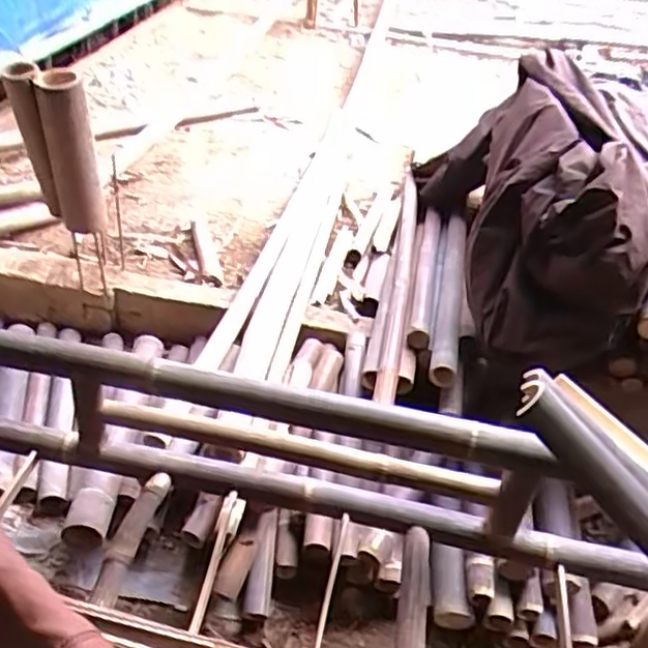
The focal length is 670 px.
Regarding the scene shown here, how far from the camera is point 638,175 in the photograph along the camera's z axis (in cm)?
142.6

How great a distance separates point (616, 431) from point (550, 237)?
552 mm

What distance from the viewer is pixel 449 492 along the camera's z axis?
1213mm

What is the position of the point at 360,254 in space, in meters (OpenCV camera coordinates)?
(0.121, -0.230, 2.198)

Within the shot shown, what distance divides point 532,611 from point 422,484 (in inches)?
16.46

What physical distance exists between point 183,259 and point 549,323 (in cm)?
112.4

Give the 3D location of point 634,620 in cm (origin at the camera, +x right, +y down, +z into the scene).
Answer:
(68.4, 65.4, 147.0)

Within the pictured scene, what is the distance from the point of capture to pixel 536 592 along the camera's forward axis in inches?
55.58

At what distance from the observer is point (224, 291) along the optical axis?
6.382 feet

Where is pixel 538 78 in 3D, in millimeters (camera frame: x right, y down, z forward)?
(556, -636, 1724)

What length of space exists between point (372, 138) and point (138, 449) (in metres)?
1.83

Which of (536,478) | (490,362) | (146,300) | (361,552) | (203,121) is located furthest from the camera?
(203,121)

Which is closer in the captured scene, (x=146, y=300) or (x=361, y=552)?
(x=361, y=552)

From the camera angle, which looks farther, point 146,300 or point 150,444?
point 146,300

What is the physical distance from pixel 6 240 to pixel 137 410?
1.02 metres

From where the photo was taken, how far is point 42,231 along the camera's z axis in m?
2.06

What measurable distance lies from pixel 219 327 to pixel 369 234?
2.231 ft

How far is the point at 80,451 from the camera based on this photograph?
4.323ft

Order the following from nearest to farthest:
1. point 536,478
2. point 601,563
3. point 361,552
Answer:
point 536,478
point 601,563
point 361,552

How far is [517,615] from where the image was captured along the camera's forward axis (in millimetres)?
1381

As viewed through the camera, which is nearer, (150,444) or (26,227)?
(150,444)

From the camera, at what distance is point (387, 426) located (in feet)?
3.72

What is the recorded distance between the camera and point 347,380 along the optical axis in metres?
1.73
